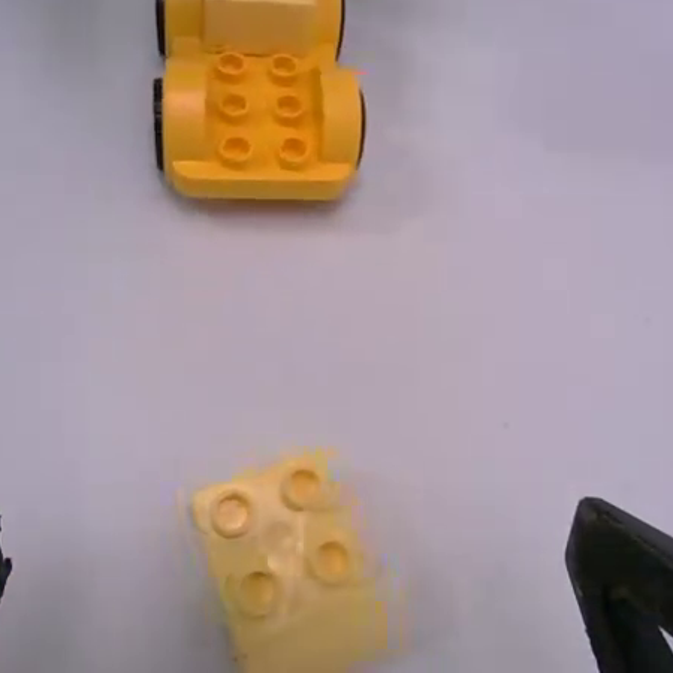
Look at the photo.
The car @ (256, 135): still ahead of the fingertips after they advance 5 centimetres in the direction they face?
yes
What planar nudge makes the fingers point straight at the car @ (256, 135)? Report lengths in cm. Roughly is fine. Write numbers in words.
one centimetre left and five centimetres up
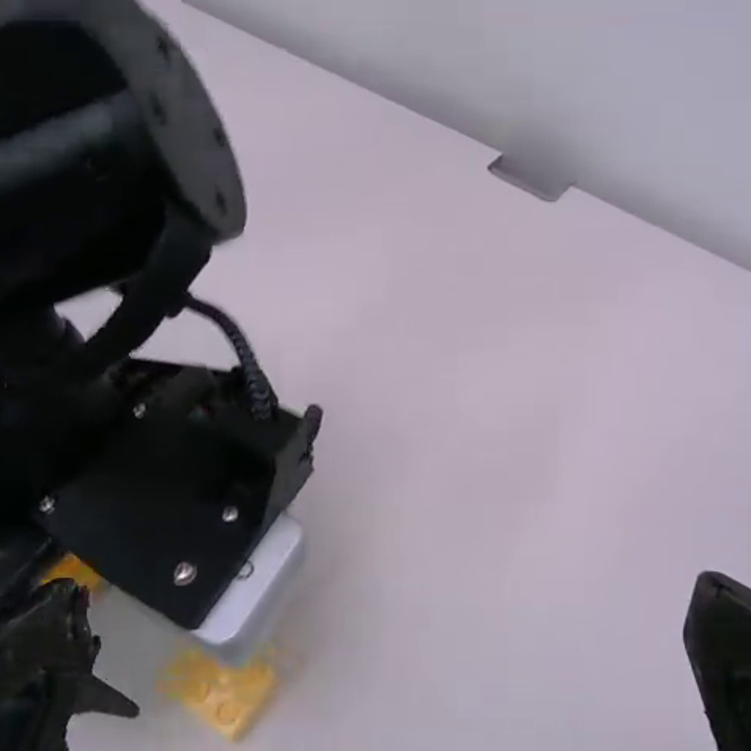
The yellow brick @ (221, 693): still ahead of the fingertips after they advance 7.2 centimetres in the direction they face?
yes
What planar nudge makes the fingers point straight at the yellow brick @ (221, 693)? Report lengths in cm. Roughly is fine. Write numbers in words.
seven centimetres left and seventeen centimetres down
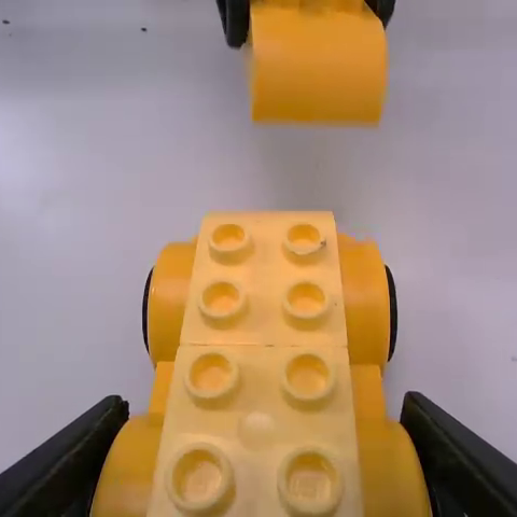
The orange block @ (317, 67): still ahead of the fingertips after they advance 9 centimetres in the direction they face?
no
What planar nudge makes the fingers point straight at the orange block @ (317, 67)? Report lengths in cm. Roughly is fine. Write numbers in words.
one centimetre right and seven centimetres up
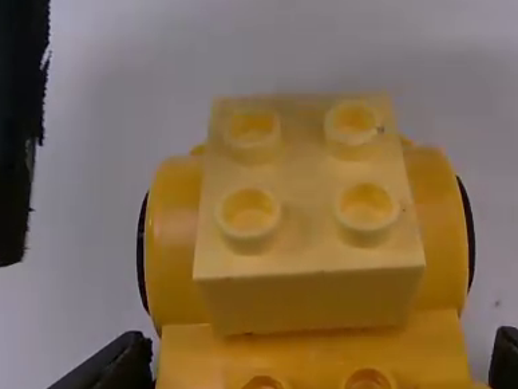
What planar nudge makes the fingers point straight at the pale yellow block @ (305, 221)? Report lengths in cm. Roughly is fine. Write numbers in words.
zero centimetres left and three centimetres up
